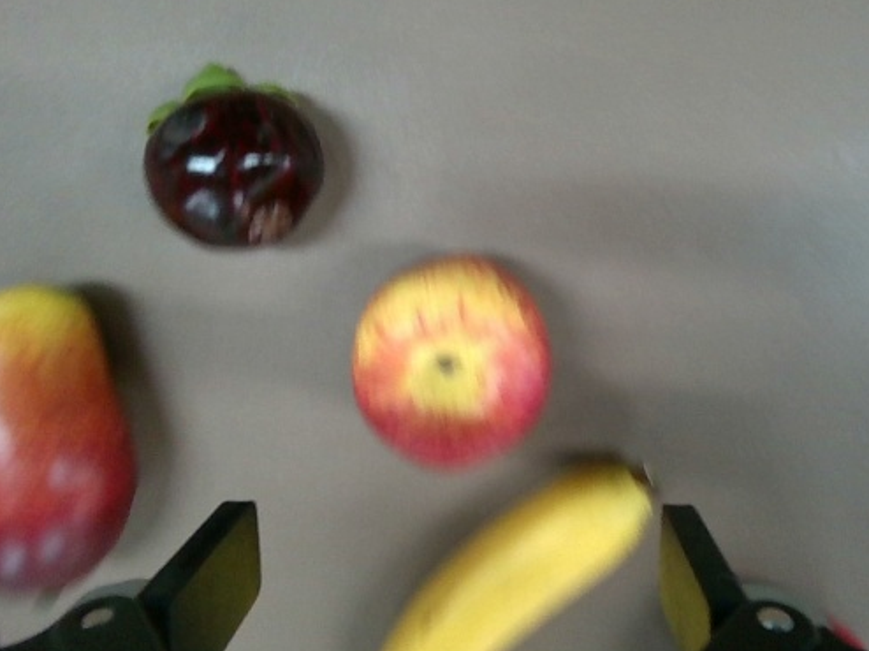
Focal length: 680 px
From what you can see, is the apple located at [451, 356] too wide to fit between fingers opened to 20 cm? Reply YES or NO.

NO.

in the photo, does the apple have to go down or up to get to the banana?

down

